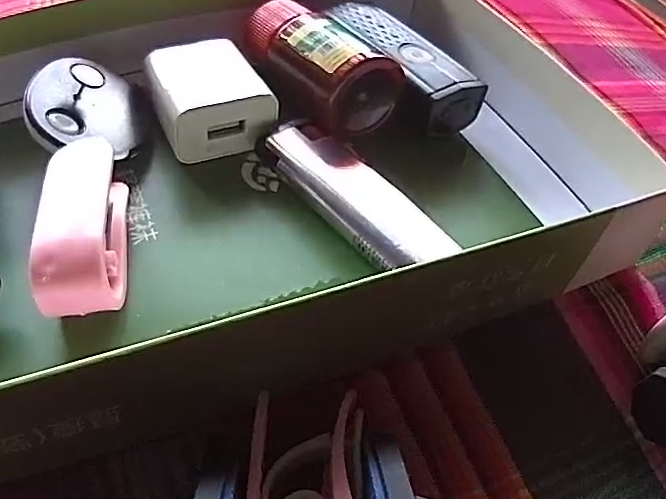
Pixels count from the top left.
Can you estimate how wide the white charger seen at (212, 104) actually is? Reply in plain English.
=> 33 mm wide.
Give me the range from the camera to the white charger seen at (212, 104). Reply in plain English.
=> It's about 169 mm away.
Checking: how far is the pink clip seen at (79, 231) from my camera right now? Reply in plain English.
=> 129 mm.
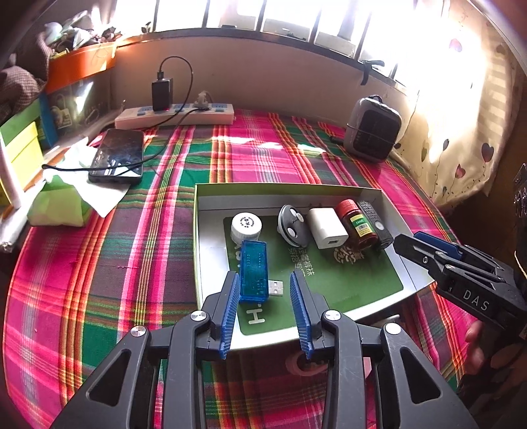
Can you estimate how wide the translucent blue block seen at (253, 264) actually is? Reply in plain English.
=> 22 mm wide.
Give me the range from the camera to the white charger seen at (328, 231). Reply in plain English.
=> It's about 191 mm away.
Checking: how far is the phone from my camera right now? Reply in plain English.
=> 233 mm.
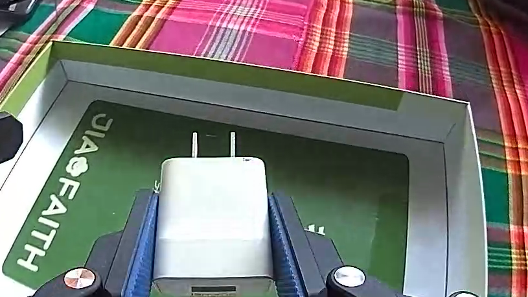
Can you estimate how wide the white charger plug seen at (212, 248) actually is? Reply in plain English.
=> 30 mm wide.
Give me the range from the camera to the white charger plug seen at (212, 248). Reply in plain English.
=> It's about 101 mm away.
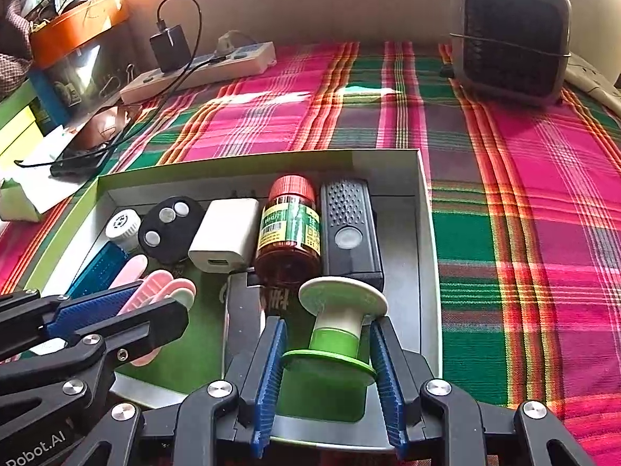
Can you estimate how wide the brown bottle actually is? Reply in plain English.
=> 28 mm wide.
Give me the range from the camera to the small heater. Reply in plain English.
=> It's about 207 mm away.
